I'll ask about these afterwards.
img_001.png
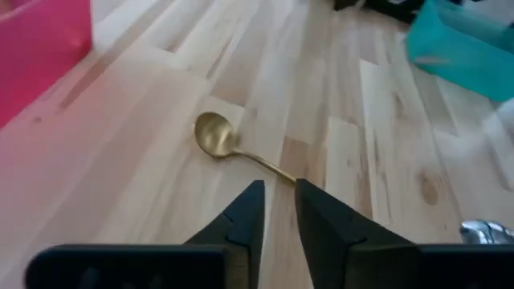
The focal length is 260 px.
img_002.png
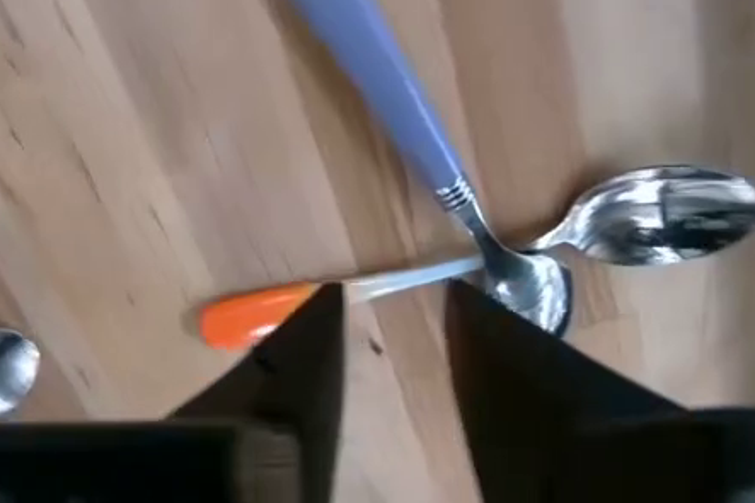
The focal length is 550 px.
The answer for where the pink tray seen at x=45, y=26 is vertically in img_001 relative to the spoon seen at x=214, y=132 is up.
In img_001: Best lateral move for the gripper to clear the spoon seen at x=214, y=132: right.
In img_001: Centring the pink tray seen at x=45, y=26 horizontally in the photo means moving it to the right.
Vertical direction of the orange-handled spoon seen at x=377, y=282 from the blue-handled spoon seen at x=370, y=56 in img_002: down
